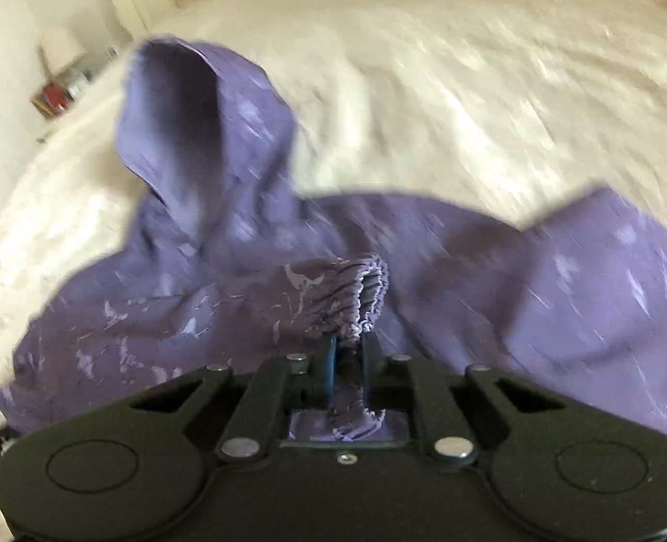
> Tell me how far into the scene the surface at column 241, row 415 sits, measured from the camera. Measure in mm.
68 mm.
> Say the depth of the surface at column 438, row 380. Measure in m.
0.083 m.
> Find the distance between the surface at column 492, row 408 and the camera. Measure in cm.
6.9 cm.
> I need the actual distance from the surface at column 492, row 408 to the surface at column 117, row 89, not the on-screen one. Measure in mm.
1052 mm.
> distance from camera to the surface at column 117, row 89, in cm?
75.3 cm.
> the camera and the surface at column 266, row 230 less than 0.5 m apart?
Yes.
